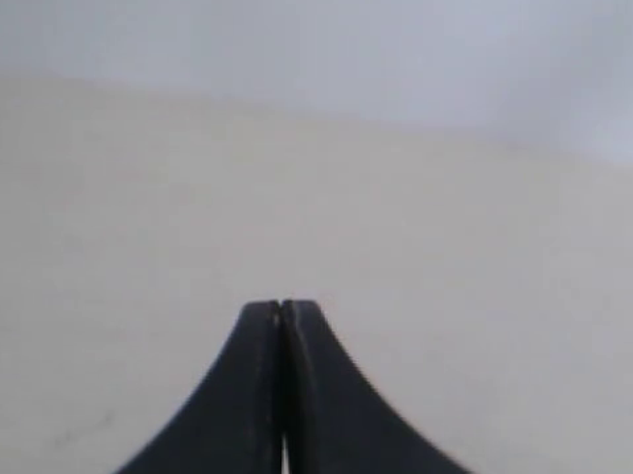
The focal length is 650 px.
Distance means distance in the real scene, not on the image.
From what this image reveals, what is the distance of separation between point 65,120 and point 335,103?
269 millimetres

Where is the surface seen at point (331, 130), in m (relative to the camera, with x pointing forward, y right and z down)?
(0.680, 0.016, -0.113)

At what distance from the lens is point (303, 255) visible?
536 mm

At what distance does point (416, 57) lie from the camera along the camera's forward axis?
2.113 ft

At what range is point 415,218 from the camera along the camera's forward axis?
1.998ft

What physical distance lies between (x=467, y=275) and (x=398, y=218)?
0.258 ft

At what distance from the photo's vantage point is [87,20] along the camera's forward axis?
575mm

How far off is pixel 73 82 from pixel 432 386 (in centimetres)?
43.5

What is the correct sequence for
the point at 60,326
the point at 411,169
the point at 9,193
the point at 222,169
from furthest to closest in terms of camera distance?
the point at 411,169 > the point at 222,169 > the point at 9,193 > the point at 60,326

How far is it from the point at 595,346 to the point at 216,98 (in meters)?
0.408

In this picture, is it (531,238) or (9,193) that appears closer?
(9,193)

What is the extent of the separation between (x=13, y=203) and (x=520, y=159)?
0.519 m

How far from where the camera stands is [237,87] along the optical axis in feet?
2.115

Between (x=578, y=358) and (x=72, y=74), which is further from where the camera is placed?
(x=72, y=74)

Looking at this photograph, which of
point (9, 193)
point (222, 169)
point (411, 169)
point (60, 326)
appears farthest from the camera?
point (411, 169)

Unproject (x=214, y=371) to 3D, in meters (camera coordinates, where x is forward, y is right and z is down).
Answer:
(0.092, -0.014, 0.019)

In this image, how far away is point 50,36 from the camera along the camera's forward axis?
58.2cm

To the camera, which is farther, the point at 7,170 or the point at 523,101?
the point at 523,101

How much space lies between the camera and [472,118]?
70.2 centimetres

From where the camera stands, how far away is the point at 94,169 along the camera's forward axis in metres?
0.544

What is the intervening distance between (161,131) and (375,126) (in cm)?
23.1

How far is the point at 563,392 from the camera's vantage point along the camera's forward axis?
0.508 m

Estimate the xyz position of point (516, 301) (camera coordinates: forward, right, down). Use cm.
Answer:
(56.4, 16.5, 5.3)
